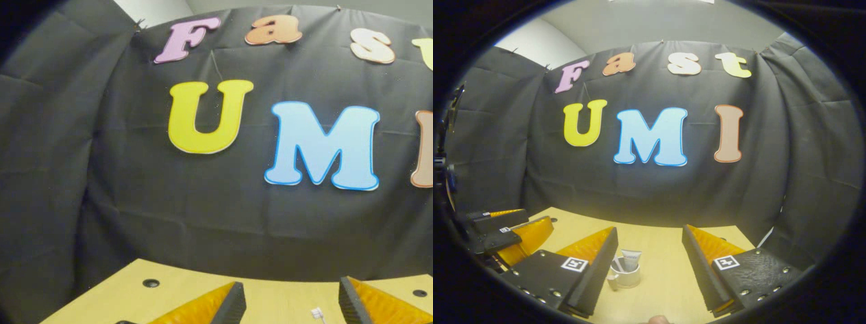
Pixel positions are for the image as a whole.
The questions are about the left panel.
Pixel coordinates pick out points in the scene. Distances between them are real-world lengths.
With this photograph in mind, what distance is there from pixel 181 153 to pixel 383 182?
62.0cm

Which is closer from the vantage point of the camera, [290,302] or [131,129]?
[290,302]

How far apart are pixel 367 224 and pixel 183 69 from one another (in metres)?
0.835

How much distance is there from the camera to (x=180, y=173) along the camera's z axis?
2.267 feet

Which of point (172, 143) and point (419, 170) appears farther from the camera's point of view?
point (172, 143)

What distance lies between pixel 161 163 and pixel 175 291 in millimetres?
440

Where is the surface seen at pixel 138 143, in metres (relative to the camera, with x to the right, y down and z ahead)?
(-0.283, -0.082, 0.753)

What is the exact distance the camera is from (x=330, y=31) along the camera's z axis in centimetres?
55.4

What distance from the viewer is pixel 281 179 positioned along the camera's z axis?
22.63 inches

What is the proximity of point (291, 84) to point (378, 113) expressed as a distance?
27.6 cm

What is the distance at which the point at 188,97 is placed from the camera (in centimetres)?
69.1

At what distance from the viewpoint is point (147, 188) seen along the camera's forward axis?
730mm

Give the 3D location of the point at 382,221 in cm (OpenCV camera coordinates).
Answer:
(48.0, 19.4, 48.3)

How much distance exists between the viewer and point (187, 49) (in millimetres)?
727

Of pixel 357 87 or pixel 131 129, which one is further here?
pixel 131 129

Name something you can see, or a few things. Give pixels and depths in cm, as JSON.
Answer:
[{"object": "pale wooden desktop", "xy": [271, 321], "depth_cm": 34.4}]

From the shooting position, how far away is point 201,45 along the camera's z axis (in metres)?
0.702

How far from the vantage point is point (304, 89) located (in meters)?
0.577
